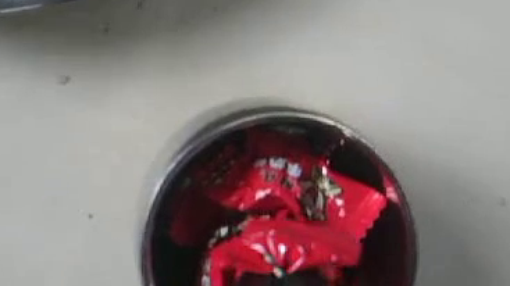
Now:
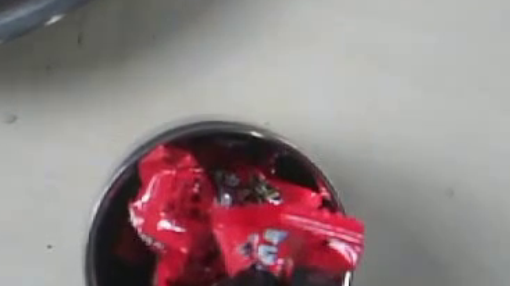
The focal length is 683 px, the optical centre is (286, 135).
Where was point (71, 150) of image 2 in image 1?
[121, 118]
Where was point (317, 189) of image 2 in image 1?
[382, 189]
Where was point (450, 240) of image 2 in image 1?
[498, 251]
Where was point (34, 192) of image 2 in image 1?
[79, 157]
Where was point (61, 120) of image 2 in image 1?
[114, 86]
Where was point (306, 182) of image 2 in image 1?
[370, 181]
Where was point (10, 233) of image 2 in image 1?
[51, 197]
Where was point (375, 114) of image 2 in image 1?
[435, 113]
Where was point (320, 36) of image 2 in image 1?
[387, 26]
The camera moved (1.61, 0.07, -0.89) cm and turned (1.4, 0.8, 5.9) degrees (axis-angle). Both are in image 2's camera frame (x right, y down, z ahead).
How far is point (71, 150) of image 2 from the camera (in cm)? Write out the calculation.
Same point in image 1: (121, 118)
Lens distortion: small
Corrected for the turn = (121, 118) rotated by (-1.4, -0.8, -5.9) degrees = (111, 152)
Shift in x = 111 - 71 = 40 px
Pixels from centre = 111 - 286 = -175 px
Depth = (focal length * move right - pixels from centre * move ahead) / shift = (683 * 1.61 - (-175) * (-0.89)) / 40 = (1099.63 - 155.75) / 40 = 943.88 / 40 = 23.6 cm
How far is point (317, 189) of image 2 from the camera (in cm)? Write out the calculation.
Same point in image 1: (382, 189)
Lens distortion: small
Corrected for the turn = (382, 189) rotated by (-1.4, -0.8, -5.9) degrees = (378, 196)
Shift in x = 378 - 317 = 61 px
Pixels from centre = 378 - 286 = 92 px
Depth = (focal length * move right - pixels from centre * move ahead) / shift = (683 * 1.61 - 92 * (-0.89)) / 61 = (1099.63 - (-81.88)) / 61 = 1181.51 / 61 = 19.4 cm
